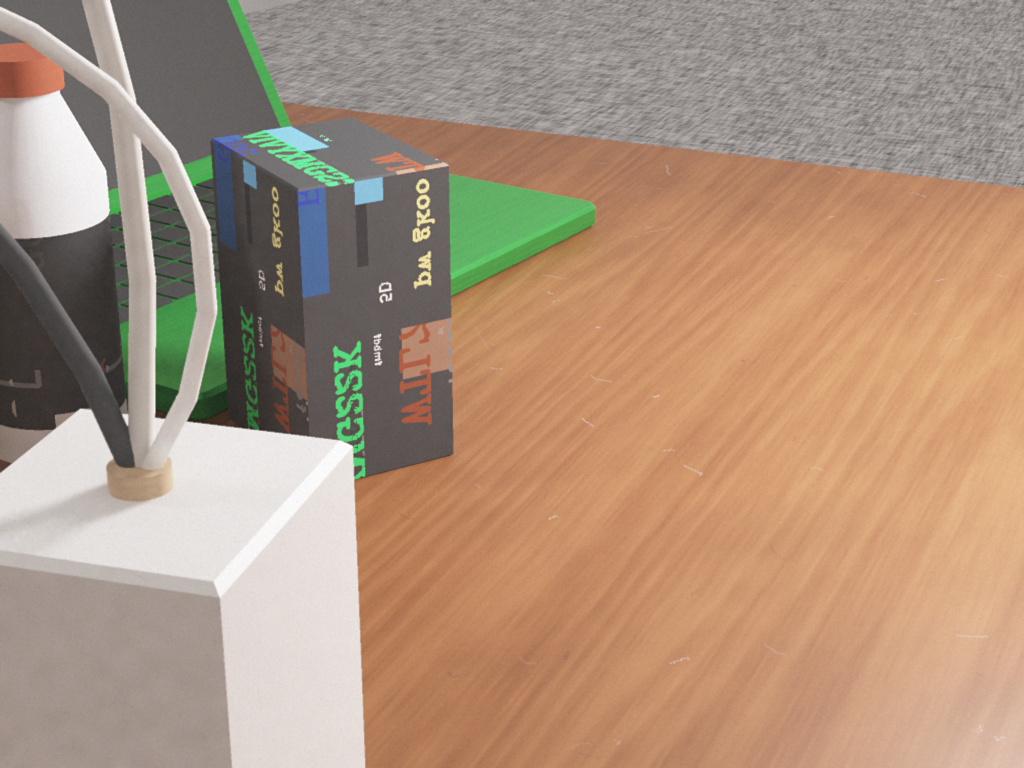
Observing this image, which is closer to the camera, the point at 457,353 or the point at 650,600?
the point at 650,600

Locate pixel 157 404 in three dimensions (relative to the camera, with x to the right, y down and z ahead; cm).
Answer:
(-14.1, 0.8, 75.6)

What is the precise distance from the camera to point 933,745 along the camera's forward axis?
1.781 ft

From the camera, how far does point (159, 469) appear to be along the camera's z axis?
380 millimetres

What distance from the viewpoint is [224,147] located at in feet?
2.295

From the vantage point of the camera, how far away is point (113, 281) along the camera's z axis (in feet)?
2.342

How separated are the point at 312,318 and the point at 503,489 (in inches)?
3.74

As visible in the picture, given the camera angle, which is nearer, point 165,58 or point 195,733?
point 195,733

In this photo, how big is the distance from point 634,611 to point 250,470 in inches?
9.75

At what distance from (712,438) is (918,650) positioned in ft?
0.544

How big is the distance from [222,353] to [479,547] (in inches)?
7.22

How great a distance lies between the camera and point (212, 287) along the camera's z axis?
36.2cm

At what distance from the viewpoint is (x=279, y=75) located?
3.809 metres

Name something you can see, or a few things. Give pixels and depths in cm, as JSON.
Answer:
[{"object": "box", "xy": [337, 289], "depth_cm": 67.1}]

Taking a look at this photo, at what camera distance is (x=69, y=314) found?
27.38 inches

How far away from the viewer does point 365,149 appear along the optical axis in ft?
2.279

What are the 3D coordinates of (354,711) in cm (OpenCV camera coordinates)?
(-3.5, 7.4, 42.7)

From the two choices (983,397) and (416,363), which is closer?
(416,363)
